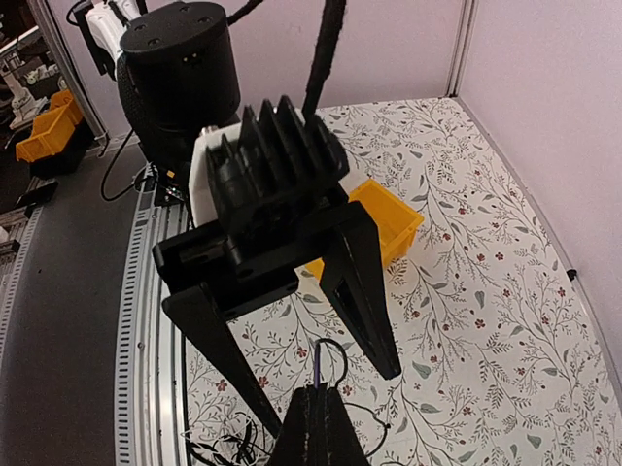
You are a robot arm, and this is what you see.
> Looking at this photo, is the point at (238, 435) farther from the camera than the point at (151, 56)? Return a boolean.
true
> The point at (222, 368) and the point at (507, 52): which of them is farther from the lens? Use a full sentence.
Checking the point at (222, 368) against the point at (507, 52), the farther from the camera turns out to be the point at (507, 52).
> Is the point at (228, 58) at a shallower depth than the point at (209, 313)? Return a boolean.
false
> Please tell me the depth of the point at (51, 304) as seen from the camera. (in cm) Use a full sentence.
From the lens, the point at (51, 304) is about 52.7 centimetres away.
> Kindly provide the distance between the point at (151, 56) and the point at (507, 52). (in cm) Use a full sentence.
A straight line from the point at (151, 56) to the point at (507, 52) would be 77.0 centimetres long.
